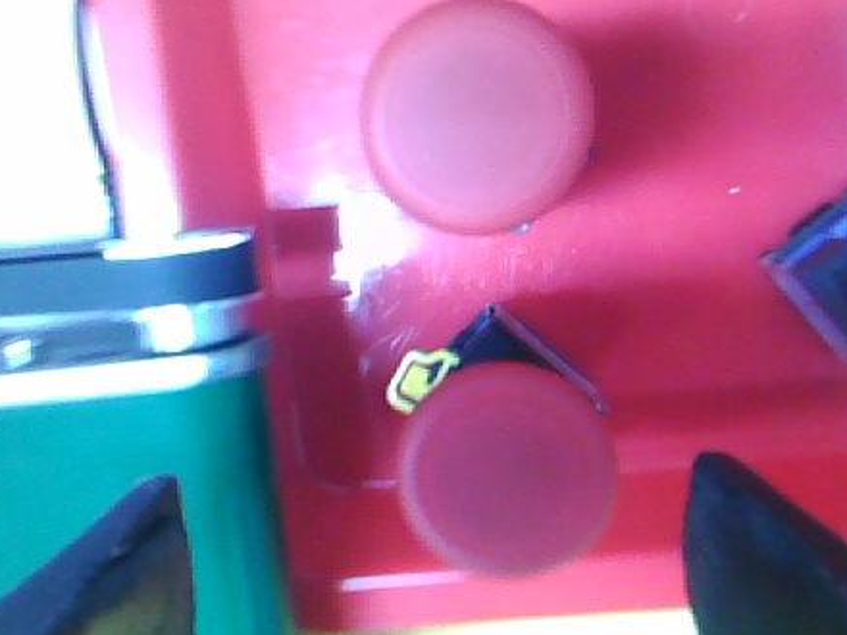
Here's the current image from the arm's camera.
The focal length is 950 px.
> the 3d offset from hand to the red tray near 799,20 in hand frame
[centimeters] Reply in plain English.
Move 8.1 cm to the right, 5.0 cm up and 12.7 cm forward.
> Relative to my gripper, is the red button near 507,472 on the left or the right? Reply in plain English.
It's right for the red button near 507,472.
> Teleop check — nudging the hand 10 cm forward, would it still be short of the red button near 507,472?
no
